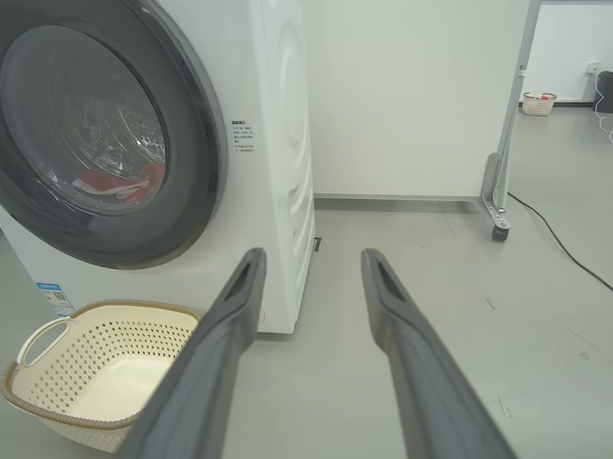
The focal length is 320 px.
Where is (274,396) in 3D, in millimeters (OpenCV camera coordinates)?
(-62, 320, 582)

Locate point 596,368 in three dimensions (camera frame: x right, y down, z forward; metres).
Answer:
(0.584, 0.278, 0.604)

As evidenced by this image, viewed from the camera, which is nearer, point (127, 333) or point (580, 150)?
point (127, 333)

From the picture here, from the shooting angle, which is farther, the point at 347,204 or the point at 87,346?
the point at 347,204

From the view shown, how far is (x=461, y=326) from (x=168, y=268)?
658 millimetres

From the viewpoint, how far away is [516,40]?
2.877 ft

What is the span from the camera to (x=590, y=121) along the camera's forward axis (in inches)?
90.48

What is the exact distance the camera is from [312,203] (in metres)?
1.010

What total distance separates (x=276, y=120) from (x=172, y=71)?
0.531ft

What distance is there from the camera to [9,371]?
0.445 metres

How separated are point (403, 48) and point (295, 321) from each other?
0.813 metres

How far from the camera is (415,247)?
1.029 m

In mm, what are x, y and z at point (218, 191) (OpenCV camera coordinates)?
(-133, -57, 481)

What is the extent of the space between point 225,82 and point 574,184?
159.8 cm

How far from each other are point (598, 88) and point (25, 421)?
3585 millimetres

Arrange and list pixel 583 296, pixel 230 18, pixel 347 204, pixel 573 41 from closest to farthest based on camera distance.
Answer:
pixel 230 18 < pixel 583 296 < pixel 347 204 < pixel 573 41

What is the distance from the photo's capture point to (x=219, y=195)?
0.492m

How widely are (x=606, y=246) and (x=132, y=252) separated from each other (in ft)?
4.337

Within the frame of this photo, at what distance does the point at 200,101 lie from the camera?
42.5 centimetres

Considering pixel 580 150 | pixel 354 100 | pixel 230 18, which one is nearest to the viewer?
pixel 230 18

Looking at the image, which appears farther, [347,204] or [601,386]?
[347,204]

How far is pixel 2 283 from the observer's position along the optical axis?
3.111ft

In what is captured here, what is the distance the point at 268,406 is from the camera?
563mm
